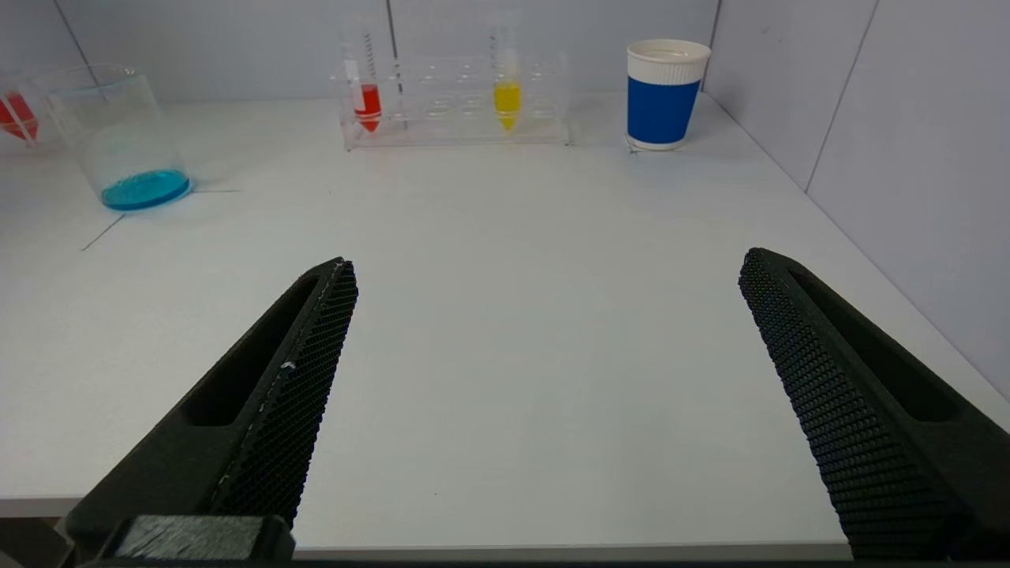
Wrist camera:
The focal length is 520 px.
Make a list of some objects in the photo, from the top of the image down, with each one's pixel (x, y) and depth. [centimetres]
1. test tube: [505, 58]; 55.6 cm
2. blue and white paper cup: [664, 76]; 46.8 cm
3. clear test tube rack: [427, 100]; 53.4 cm
4. test tube: [368, 110]; 52.5 cm
5. clear plastic cup: [110, 117]; 40.0 cm

